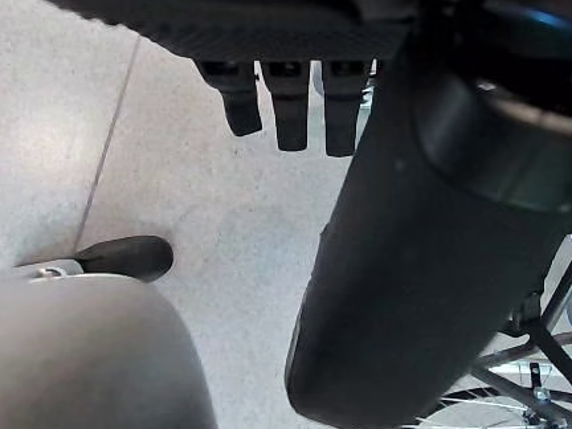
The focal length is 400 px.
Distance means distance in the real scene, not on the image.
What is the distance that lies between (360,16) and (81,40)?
0.605 m

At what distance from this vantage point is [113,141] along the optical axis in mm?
573

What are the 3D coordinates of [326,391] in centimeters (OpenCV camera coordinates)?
(0.9, 3.7, 8.4)

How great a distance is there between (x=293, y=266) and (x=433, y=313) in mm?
572

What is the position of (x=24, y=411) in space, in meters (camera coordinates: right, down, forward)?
(-0.073, 0.055, 0.122)

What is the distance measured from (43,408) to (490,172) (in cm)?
13.8

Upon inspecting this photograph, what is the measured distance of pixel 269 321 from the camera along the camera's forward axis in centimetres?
62.2

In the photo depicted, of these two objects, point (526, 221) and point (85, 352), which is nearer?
point (526, 221)

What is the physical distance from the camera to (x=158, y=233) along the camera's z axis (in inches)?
23.39

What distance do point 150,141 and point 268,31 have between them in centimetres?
54.9

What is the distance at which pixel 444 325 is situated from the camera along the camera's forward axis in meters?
0.066

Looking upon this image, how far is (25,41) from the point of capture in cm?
54.6

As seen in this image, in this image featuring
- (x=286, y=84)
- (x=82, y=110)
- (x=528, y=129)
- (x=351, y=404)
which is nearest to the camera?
(x=528, y=129)

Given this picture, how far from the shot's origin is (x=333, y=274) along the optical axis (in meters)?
0.073

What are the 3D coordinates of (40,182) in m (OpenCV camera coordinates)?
(-0.326, -0.045, 0.568)

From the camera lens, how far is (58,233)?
1.895 feet

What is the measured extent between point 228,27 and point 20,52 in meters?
0.614

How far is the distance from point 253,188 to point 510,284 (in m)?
0.558

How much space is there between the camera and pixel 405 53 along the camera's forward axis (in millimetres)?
56

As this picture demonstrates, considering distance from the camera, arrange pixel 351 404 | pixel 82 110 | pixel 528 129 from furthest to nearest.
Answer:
pixel 82 110
pixel 351 404
pixel 528 129

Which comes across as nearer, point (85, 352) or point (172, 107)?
point (85, 352)

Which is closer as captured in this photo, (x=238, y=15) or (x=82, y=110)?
(x=238, y=15)

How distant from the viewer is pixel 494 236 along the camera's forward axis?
5.4cm
